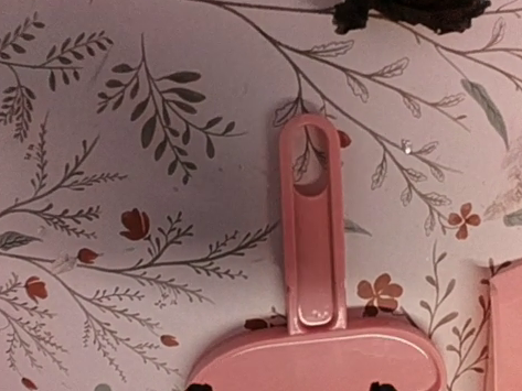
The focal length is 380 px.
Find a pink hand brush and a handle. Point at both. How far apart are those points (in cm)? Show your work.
Pink hand brush: pixel (289, 387), depth ≈ 14.9 cm
Handle: pixel (311, 206), depth ≈ 13.2 cm
Gap across the image ≈ 7.7 cm
Depth gap = 14.9 - 13.2 = 1.7 cm
Total distance = √(gap across the image² + depth gap²) = √(7.7² + 1.7²) = 7.9 cm
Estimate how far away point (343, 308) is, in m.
0.140
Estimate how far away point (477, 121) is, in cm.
13.4
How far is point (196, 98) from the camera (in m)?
0.123
